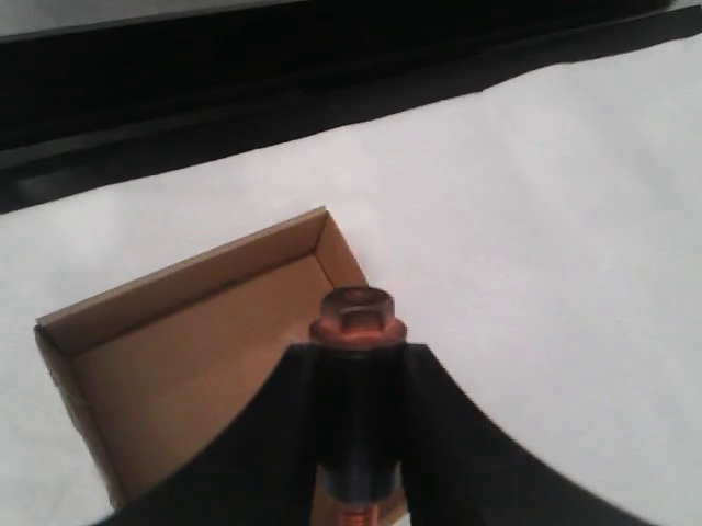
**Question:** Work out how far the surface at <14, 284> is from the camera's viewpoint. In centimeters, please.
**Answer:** 28.5 cm

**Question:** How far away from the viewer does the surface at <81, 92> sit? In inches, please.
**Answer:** 12.3 in

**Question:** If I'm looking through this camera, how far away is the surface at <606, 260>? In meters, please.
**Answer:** 0.400 m

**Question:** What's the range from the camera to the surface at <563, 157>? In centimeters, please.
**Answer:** 43.4 cm

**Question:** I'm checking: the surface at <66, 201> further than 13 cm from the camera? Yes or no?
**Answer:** Yes

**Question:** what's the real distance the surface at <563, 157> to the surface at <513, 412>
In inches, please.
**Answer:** 8.3 in

